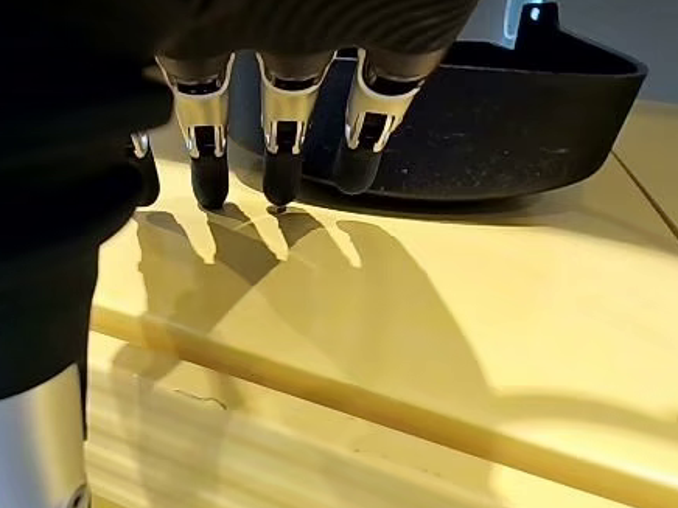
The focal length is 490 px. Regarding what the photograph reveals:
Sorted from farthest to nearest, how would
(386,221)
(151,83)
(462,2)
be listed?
(386,221) > (462,2) > (151,83)

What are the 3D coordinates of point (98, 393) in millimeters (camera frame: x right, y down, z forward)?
(-56, 33, 107)

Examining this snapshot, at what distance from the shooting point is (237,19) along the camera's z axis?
74 mm

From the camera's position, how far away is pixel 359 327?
0.422ft

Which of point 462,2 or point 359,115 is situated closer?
point 462,2

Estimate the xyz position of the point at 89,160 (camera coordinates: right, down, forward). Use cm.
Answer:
(-3.1, -1.2, 5.7)

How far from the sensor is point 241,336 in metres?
0.116

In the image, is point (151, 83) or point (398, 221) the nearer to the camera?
point (151, 83)

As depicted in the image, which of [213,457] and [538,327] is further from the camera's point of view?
[538,327]

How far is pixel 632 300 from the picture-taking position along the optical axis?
16.3cm

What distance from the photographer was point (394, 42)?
0.304 feet

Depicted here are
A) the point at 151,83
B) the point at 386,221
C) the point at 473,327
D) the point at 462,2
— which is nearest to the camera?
the point at 151,83

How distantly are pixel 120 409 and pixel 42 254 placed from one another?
6.5cm

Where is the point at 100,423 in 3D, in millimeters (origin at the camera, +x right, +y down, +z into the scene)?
(-57, 41, 109)

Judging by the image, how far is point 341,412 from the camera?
0.343ft

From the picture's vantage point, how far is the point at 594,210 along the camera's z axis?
0.240 meters

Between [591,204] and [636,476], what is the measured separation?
175mm

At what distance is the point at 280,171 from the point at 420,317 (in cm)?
7.5

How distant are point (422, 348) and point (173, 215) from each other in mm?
107

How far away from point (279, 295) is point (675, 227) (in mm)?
176

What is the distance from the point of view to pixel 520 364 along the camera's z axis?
0.124 m

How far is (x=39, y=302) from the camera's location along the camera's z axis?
0.193 feet

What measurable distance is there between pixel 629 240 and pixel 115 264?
0.191 m
